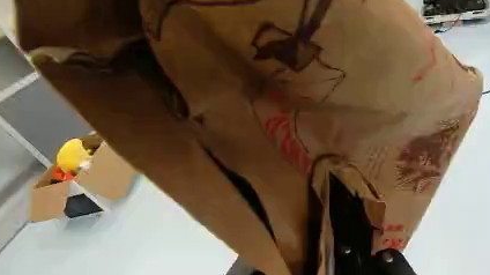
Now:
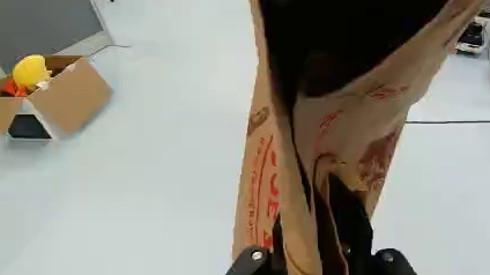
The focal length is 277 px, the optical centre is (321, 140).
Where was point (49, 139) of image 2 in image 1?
[101, 212]
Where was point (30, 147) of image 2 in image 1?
[86, 223]
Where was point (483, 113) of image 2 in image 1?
out of view
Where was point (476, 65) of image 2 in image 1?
[487, 30]
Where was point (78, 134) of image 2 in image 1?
[124, 202]
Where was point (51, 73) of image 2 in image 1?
[89, 152]
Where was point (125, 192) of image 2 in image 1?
[177, 245]
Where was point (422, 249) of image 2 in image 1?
[479, 235]
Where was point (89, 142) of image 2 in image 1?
[136, 206]
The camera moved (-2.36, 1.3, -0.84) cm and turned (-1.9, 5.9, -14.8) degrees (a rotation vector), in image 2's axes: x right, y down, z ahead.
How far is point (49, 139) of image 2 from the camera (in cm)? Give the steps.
Same point in image 1: (101, 212)
Lens distortion: small
Corrected for the turn = (101, 212) rotated by (1.9, -5.9, 14.8) degrees = (40, 141)
Shift in x = 40 - 49 = -9 px, too small to triangulate
Estimated depth: about 140.7 cm
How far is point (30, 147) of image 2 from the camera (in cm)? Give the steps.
Same point in image 1: (86, 223)
Lens distortion: too large to triangulate
Estimated depth: about 136.3 cm
